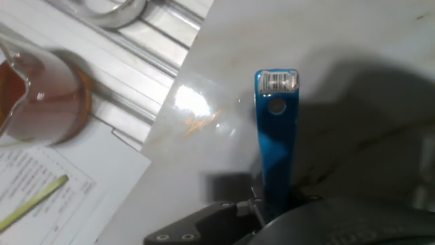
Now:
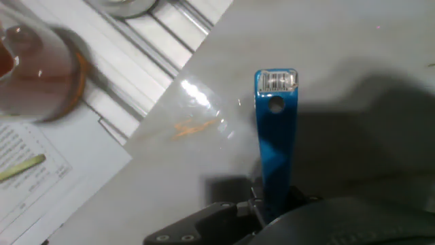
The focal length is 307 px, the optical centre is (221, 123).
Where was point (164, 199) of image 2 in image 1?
out of view
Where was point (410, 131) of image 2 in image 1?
out of view
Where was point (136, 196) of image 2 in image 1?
out of view
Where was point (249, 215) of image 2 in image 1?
on the gripper
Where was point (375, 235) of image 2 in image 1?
on the gripper
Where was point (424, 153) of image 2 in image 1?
out of view
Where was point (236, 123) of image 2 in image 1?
hidden
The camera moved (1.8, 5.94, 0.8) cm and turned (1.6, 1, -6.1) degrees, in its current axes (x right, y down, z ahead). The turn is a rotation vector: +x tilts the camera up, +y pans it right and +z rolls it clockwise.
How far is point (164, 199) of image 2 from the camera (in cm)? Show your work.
Match in image 1: out of view, so can't triangulate
Depth ≈ 25.6 cm
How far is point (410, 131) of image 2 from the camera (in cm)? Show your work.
Match in image 1: out of view, so can't triangulate
Depth ≈ 26.0 cm
